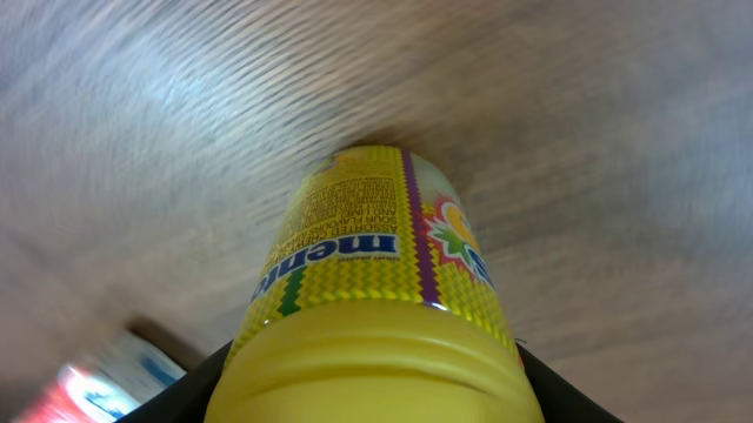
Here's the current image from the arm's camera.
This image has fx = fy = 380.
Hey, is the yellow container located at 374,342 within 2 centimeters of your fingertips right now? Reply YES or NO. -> NO
